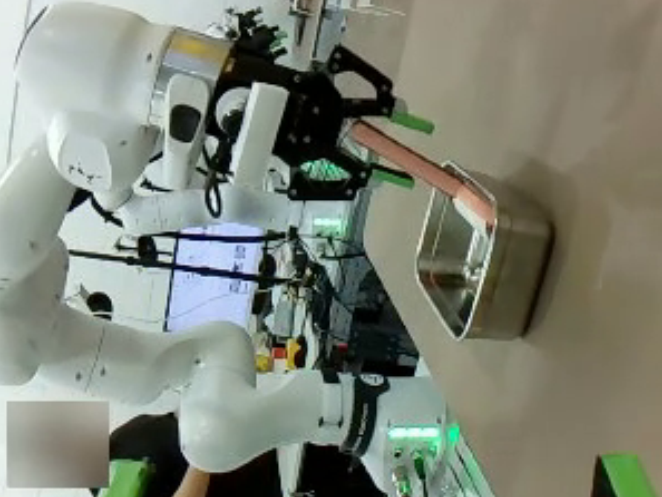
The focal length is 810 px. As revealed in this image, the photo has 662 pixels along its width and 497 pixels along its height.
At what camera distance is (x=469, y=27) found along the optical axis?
0.942m

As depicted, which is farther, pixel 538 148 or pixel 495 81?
pixel 495 81

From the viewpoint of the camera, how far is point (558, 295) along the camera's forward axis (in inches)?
24.29

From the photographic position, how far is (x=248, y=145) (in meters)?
0.578

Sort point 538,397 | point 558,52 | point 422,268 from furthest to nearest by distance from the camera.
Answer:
1. point 422,268
2. point 558,52
3. point 538,397

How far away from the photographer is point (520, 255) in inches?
24.74

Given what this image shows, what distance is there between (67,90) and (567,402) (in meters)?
0.465

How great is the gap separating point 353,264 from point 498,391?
62.95 inches

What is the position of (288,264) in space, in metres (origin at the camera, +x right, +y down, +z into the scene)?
(-0.152, 0.055, 2.895)

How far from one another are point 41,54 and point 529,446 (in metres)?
0.508

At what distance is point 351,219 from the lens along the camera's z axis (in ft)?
7.175

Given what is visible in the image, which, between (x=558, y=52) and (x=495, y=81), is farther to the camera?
(x=495, y=81)

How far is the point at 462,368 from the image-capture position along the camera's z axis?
0.788 meters

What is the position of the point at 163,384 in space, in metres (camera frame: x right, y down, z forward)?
(-0.244, 0.195, 1.146)

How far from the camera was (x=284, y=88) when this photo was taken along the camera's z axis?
2.073 ft

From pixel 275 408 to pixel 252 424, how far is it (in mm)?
40

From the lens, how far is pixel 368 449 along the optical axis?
1.190 metres

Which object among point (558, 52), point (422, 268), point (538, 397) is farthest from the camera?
point (422, 268)

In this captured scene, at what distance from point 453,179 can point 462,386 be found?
0.727ft

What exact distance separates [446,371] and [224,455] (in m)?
0.429

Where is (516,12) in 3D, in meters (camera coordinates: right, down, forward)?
(0.187, -0.244, 0.793)

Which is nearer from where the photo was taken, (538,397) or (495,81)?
(538,397)

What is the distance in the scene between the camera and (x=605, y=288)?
0.550m
